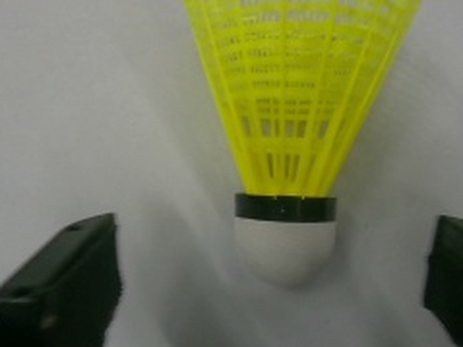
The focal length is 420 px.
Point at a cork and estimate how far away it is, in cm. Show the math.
Location: (285, 245)
Edge pixels: (237, 238), (334, 242)
Size in the image = √((334 - 237)² + (242 - 238)²) = 97 px
Physical size ≈ 2.4 cm
Distance = focal length · physical size / size in the image = 420 · 2.4 / 97 = 10.4 cm
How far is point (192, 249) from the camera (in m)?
0.126
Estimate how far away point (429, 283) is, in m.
0.093
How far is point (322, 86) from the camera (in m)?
0.093
